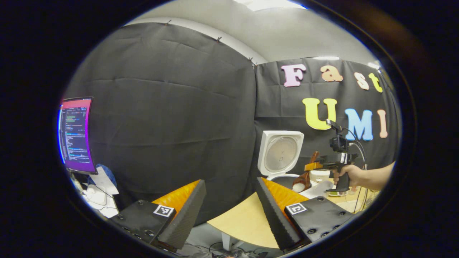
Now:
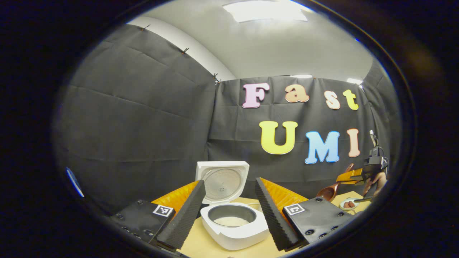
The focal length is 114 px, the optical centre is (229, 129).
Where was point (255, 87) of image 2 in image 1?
[292, 68]
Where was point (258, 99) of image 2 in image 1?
[297, 78]
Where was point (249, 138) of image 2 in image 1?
[294, 114]
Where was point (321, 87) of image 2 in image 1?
[350, 69]
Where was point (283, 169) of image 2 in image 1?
[326, 145]
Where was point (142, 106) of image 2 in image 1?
[193, 89]
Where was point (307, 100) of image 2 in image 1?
[341, 79]
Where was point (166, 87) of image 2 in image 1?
[212, 71]
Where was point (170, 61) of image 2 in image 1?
[208, 48]
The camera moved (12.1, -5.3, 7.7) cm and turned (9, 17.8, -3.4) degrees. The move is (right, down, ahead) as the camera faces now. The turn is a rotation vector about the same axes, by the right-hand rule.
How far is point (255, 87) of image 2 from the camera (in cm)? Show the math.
Same point in image 1: (292, 68)
Lens distortion: too large to triangulate
Depth by eye ≈ 117.8 cm
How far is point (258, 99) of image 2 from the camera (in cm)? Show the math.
Same point in image 1: (297, 78)
Lens distortion: too large to triangulate
Depth by eye ≈ 113.5 cm
